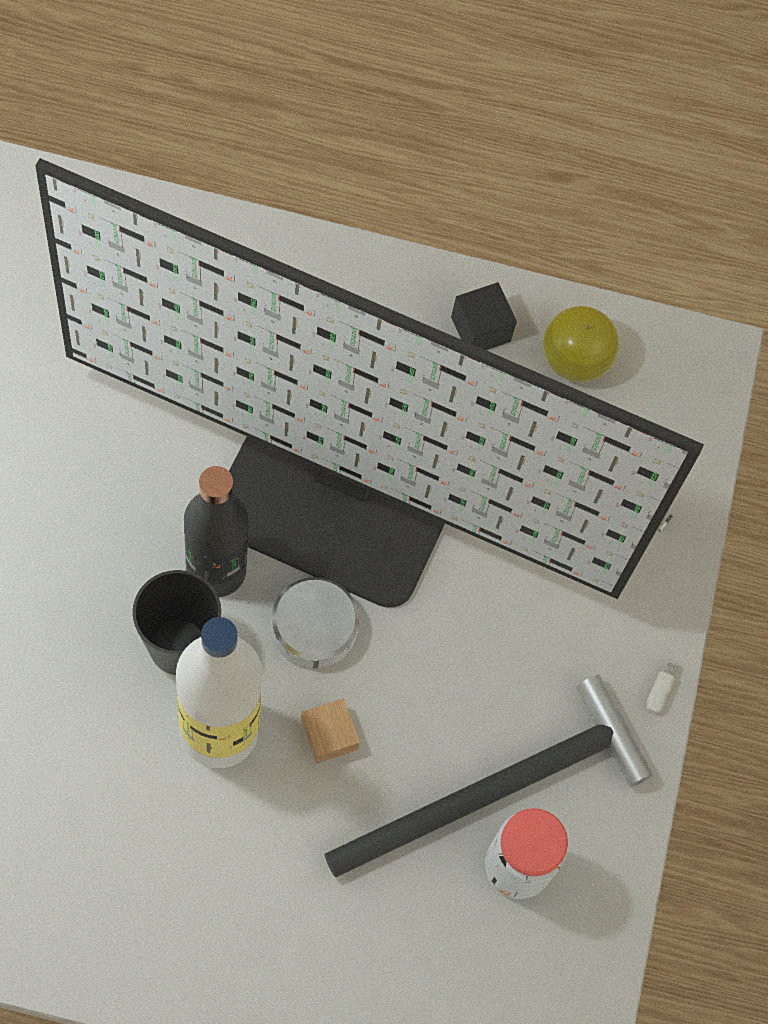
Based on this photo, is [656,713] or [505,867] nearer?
[505,867]

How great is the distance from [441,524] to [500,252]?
103.8 cm

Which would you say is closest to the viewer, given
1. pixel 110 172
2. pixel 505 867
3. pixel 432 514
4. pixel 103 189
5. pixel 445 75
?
pixel 103 189

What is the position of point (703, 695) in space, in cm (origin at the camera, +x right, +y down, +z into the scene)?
(43.5, 25.0, 277.4)

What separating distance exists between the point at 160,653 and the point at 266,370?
281 millimetres

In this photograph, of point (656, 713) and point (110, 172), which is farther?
point (110, 172)

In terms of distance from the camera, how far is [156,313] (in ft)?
6.005

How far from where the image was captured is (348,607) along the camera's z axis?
1.979 m

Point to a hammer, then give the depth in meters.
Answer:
(507,781), 1.938 meters

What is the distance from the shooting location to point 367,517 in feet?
6.699

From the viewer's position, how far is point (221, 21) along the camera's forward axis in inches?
122.29

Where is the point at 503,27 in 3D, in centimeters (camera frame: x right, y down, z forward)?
(18.4, -74.7, 314.1)

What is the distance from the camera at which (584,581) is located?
1960 mm

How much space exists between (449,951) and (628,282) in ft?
4.458

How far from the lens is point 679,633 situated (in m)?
2.033

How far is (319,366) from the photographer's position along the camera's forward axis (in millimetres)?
1784

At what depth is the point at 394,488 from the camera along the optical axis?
1955mm

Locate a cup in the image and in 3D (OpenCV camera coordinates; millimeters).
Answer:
(173,614), at (-205, 100, 1980)

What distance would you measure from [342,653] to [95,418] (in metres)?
0.357
